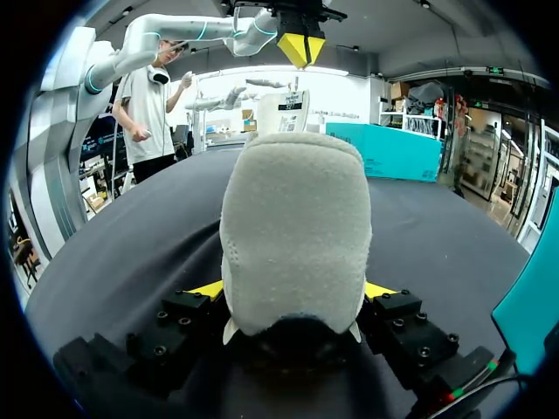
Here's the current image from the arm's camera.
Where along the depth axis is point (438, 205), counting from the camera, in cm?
I'd say 30.8 cm.
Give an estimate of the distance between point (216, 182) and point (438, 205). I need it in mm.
approx 502 mm
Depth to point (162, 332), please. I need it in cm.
Its depth is about 4.7 cm.
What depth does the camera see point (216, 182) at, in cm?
I'd say 39.1 cm.
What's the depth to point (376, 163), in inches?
16.9 in, roughly.
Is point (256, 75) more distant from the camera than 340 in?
No.
